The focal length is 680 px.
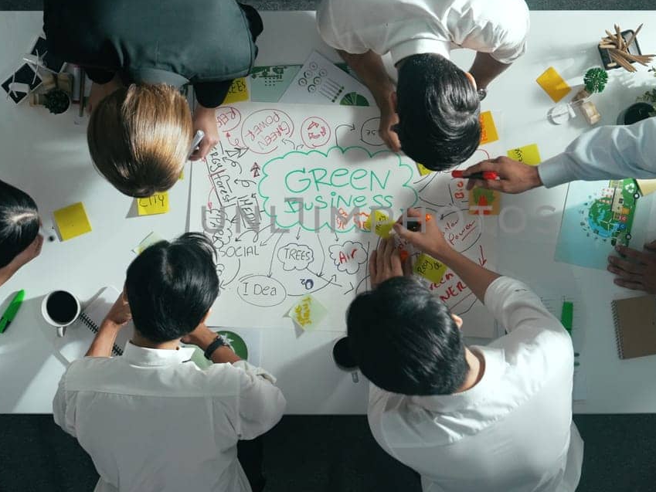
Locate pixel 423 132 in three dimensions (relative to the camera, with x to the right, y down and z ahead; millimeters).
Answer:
(204, -243, 1440)

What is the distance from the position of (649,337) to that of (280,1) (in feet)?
5.30

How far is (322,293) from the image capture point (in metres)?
1.77

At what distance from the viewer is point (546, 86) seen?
175cm

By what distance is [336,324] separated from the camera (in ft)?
5.79

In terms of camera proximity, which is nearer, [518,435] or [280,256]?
[518,435]

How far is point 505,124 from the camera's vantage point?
5.76 feet

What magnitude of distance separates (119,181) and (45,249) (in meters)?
0.42

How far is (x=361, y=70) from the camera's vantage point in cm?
173

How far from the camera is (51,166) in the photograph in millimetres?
1792

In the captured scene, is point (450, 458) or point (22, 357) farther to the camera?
point (22, 357)

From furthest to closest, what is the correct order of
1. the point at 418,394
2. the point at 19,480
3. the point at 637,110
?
the point at 19,480 → the point at 637,110 → the point at 418,394

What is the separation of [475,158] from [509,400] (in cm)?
64

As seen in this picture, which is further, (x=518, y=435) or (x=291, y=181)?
(x=291, y=181)

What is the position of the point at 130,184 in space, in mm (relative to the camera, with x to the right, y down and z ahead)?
(-428, -136, 1520)

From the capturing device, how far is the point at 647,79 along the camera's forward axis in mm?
1734

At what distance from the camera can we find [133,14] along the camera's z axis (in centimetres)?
155

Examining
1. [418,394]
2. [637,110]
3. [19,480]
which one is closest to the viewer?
[418,394]

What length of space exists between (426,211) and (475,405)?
22.0 inches

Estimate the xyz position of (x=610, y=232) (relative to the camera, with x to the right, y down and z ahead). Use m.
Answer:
(0.74, -0.03, 1.75)

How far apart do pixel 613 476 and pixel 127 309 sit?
1.69m

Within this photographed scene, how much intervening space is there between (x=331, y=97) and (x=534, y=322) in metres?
0.76

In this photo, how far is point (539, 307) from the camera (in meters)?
1.57
